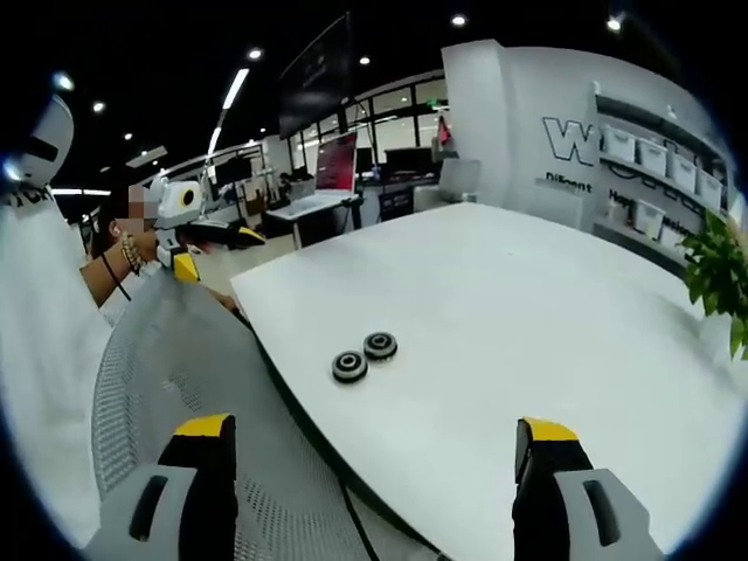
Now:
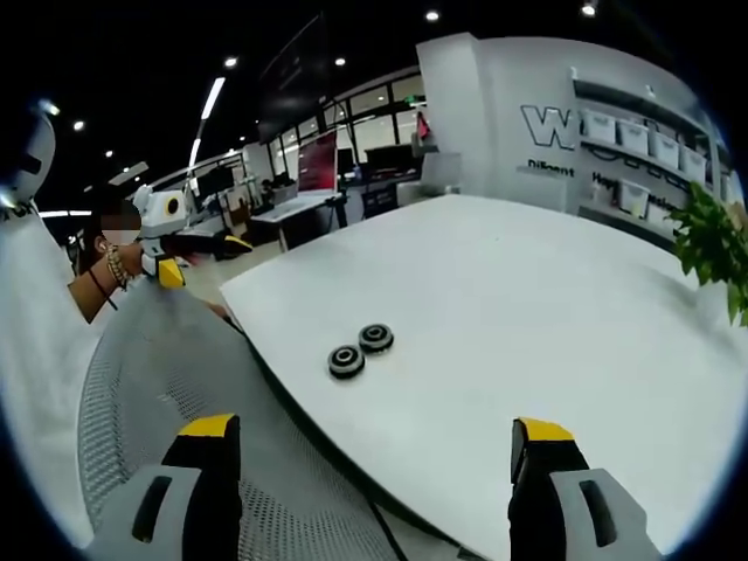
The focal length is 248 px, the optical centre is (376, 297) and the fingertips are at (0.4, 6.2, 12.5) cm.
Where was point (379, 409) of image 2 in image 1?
[378, 416]
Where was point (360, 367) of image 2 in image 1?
[363, 373]
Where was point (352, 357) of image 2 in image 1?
[355, 362]
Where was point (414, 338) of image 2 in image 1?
[419, 346]
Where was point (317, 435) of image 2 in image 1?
[316, 435]
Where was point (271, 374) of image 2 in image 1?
[276, 372]
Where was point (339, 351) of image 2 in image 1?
[343, 356]
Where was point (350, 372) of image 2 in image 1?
[352, 377]
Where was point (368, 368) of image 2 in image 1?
[371, 375]
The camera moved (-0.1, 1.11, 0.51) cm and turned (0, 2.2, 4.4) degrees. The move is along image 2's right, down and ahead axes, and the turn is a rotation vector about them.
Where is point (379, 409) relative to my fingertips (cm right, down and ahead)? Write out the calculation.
Same point in image 1: (378, 416)
Lens distortion: small
Without the rotation = (378, 416) rotated by (0, -2.2, -4.4) degrees = (378, 416)
Shift in y = 416 - 409 = 7 px, too small to triangulate
Depth by eye ≈ 23.5 cm
Right of the camera ≈ 0.2 cm
Down from the camera ≈ 11.4 cm
From the fingertips = (right, down, depth) - fingertips = (0.2, 11.4, 23.5) - (0.4, 6.2, 12.5) = (-0.2, 5.2, 11.0) cm
Between the fingers? no
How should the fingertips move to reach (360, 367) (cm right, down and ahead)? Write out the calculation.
Same point in image 1: (363, 373)
Lens distortion: small
Without the rotation = (363, 373) rotated by (0, -2.2, -4.4) degrees = (359, 374)
Shift in y = 374 - 367 = 7 px, too small to triangulate
Depth by eye ≈ 27.6 cm
Right of the camera ≈ -1.9 cm
Down from the camera ≈ 8.0 cm
From the fingertips = (right, down, depth) - fingertips = (-1.9, 8.0, 27.6) - (0.4, 6.2, 12.5) = (-2.3, 1.8, 15.1) cm
Between the fingers? no
